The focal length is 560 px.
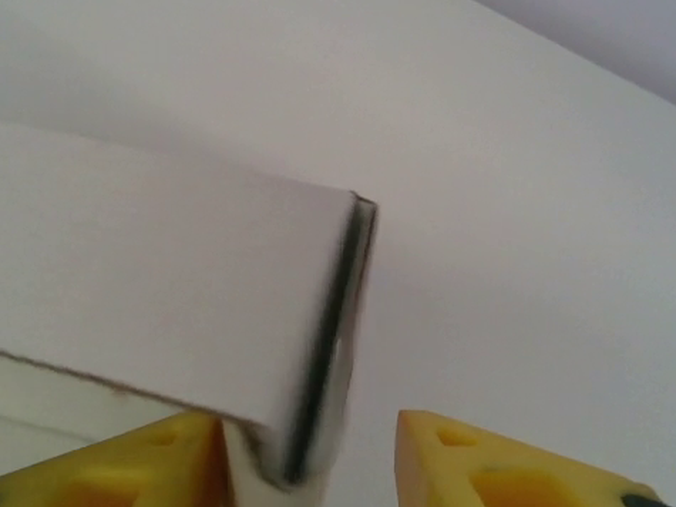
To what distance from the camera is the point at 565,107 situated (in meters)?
0.42

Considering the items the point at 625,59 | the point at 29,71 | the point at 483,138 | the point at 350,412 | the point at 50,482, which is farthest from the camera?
the point at 625,59

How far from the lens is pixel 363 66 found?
39.9 cm

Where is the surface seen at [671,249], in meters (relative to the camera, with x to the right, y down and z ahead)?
(0.215, -0.003, 0.369)

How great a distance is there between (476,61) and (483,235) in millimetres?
162

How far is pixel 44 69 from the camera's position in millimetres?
336

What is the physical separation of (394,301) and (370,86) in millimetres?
166

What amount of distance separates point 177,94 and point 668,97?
415 mm

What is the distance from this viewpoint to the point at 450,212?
13.64 inches

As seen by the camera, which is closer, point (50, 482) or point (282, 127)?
point (50, 482)

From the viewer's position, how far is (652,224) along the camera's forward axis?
0.38m

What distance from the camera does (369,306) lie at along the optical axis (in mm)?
302

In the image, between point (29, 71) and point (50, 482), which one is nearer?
point (50, 482)

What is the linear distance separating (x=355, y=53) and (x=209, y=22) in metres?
0.11

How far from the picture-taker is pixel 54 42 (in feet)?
1.15

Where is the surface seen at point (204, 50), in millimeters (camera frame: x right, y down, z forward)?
(-93, -141, 373)

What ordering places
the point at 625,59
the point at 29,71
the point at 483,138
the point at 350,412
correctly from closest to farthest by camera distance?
the point at 350,412, the point at 29,71, the point at 483,138, the point at 625,59

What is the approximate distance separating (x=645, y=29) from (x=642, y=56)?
24 mm

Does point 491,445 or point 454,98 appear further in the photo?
point 454,98

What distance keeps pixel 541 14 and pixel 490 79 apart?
0.396 feet

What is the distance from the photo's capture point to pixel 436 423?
87 mm

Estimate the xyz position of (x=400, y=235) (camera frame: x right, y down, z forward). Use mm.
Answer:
(37, -11, 330)

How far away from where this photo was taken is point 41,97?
325 mm
